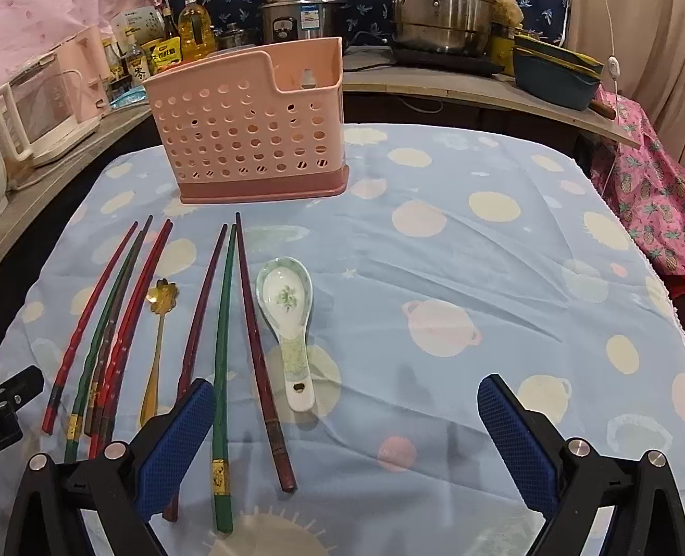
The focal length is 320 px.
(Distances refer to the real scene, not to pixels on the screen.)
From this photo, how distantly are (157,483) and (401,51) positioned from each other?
0.843 m

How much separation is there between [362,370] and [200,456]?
105 millimetres

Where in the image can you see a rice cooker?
(302, 12)

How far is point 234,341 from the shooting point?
0.641 feet

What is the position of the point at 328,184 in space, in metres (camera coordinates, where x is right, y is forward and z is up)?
(-0.013, 0.298, 0.089)

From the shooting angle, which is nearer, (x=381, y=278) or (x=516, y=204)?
(x=381, y=278)

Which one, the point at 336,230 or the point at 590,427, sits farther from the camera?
the point at 336,230

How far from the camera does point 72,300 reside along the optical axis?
0.229m

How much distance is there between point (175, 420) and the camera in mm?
79

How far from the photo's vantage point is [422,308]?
0.204m

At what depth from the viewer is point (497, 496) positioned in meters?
0.120

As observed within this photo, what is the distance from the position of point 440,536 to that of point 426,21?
863 mm

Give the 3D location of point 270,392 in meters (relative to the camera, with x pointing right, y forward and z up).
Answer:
(-0.041, 0.171, -0.064)

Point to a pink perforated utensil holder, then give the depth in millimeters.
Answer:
[250,135], 258 millimeters

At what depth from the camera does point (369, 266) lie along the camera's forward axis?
0.763 feet

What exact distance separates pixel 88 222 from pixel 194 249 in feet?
0.716

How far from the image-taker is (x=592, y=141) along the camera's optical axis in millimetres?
592

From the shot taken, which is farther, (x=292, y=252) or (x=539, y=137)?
(x=539, y=137)

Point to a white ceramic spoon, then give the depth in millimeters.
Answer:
(289,322), 202 millimeters

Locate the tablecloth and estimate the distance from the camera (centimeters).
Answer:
(450, 265), 22.8 centimeters

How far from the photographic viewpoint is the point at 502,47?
2.146 feet
